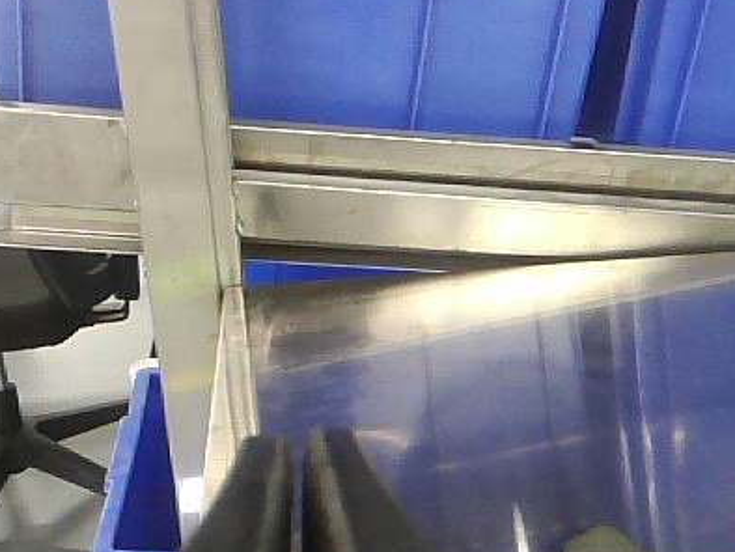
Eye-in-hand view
Tell me: point (416, 439) or point (40, 284), which is nearer the camera?
Point (416, 439) sits closer.
Tell me: point (441, 482) or point (478, 10), which is nearer the camera?
Point (441, 482) sits closer.
Estimate the camera's range to point (732, 224).
Depth: 656 mm.
What's the 3D distance point (493, 56) to point (291, 155)?
Best guess: 166 mm.
